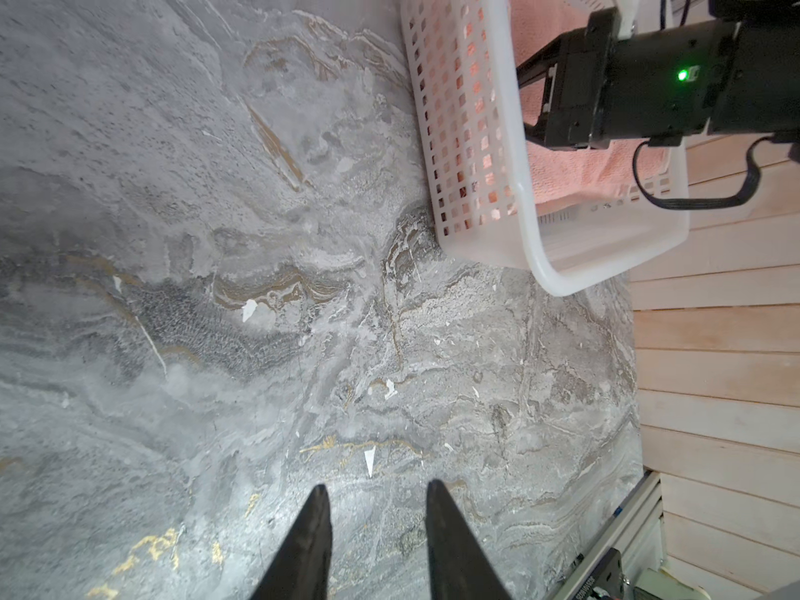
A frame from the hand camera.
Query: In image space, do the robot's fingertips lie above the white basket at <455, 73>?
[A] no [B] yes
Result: A
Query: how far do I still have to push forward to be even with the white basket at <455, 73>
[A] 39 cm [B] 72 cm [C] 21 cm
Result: C
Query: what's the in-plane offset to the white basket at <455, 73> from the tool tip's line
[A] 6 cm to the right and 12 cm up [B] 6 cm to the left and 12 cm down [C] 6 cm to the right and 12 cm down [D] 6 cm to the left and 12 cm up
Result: A
